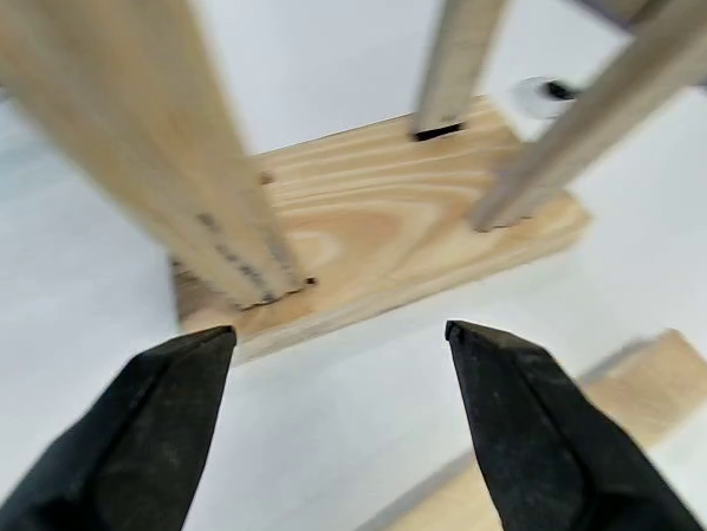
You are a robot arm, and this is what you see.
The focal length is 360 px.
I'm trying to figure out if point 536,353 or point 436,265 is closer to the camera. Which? point 536,353
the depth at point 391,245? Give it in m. 0.196 m
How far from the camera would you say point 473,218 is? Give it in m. 0.200 m
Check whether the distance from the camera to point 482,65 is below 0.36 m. yes
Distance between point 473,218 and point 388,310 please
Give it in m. 0.069 m
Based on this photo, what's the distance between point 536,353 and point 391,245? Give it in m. 0.129 m
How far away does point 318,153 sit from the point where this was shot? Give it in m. 0.231 m
